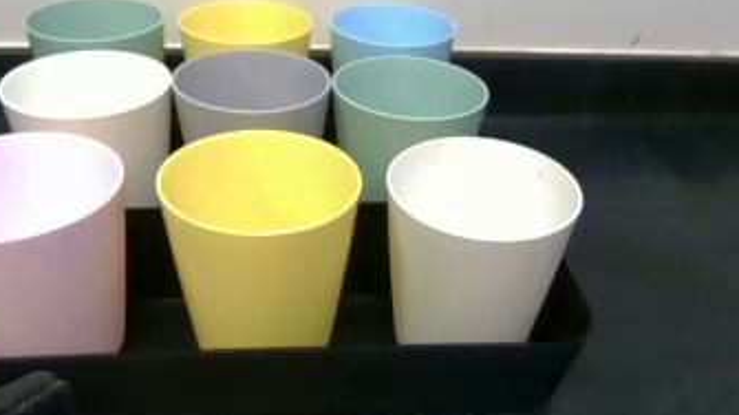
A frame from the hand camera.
Of the two, the yellow cup at column 256, row 186 and the black tray at column 164, row 382, which one is farther back? Tell me briefly.
Probably the yellow cup.
Width of the yellow cup at column 256, row 186 please. I need it in centimetres. Answer in a sentence.
I'd say 6.3 cm.
Distance of the yellow cup at column 256, row 186 relative to the black tray at column 164, row 382, in centimetres? Tell me briefly.
Roughly 8.9 cm.
